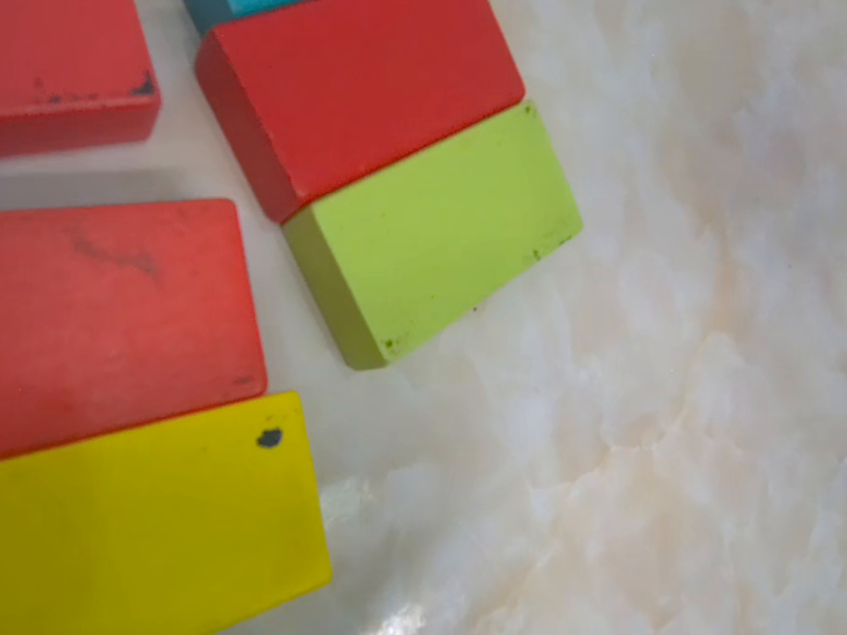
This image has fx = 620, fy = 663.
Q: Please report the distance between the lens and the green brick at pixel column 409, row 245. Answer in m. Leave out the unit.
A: 0.106
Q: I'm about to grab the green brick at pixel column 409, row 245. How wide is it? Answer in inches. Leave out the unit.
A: 1.1
